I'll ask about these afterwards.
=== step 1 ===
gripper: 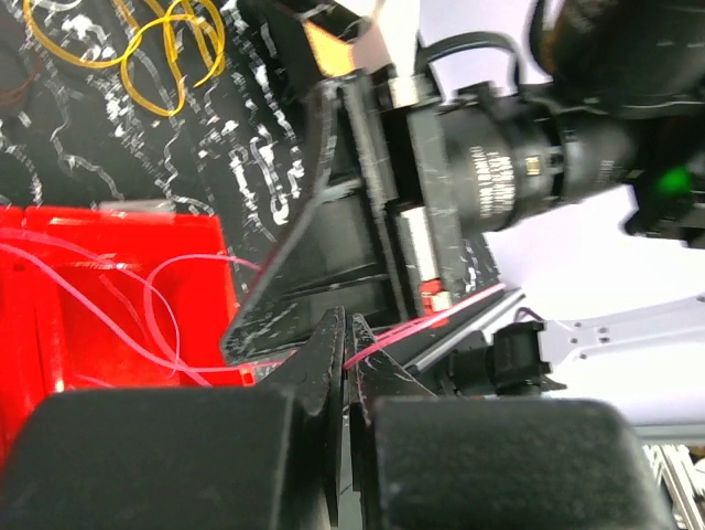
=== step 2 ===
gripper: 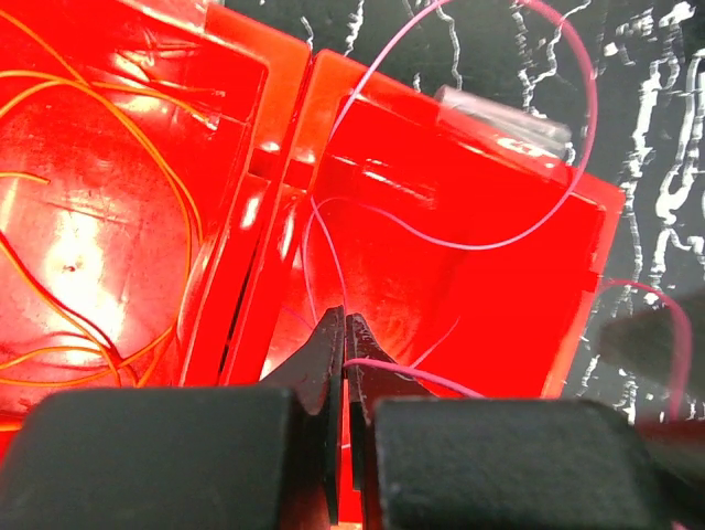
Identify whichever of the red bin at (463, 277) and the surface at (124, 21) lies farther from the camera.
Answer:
the red bin at (463, 277)
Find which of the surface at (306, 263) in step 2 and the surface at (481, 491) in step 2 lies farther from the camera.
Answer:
the surface at (306, 263) in step 2
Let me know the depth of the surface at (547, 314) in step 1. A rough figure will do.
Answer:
818mm
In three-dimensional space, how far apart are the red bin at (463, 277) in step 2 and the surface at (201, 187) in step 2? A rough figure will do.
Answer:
131mm
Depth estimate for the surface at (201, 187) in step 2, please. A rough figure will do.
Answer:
180mm
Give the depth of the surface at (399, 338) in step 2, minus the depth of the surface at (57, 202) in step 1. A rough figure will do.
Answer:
-106mm
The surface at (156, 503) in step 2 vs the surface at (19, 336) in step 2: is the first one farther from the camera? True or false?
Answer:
false
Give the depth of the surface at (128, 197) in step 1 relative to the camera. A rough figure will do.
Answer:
363mm
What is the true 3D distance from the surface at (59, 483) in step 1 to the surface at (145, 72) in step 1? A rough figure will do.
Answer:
468mm
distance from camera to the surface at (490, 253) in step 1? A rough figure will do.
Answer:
787mm
